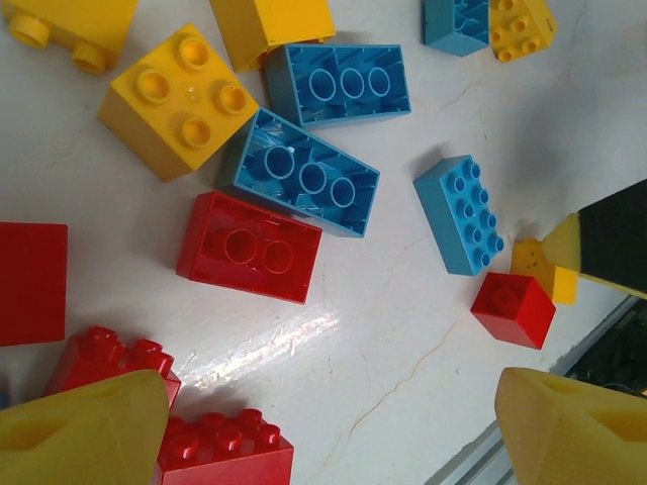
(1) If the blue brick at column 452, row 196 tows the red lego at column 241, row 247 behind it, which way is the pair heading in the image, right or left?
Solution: Right.
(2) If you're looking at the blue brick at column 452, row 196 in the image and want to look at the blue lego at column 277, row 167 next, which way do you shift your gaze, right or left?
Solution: Left.
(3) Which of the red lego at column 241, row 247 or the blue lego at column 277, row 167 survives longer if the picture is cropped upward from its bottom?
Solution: The blue lego.
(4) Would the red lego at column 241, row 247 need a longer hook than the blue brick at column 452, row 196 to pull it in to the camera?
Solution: No.
